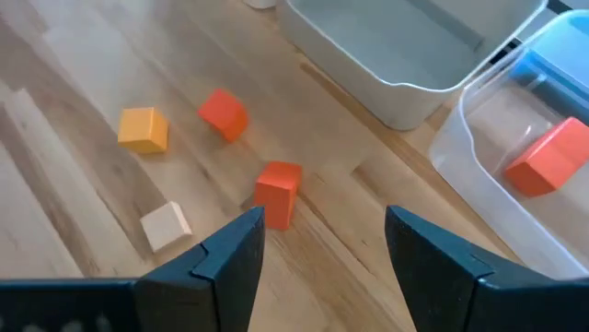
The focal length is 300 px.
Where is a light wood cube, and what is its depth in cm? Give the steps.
Location: (166, 226)
Endpoints: (156, 208), (173, 242)
Size in the image = sqrt((173 - 156)**2 + (242 - 208)**2) = 38 px
Physical size ~ 3.2 cm
Depth = focal length * physical size / size in the image = 300 * 3.2 / 38 = 25.3 cm
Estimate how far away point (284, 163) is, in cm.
26.7
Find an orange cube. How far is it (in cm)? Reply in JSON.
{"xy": [143, 129], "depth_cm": 25.2}
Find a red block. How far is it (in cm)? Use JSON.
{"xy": [552, 158], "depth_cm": 22.6}
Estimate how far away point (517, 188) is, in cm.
25.0
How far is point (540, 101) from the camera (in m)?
0.275
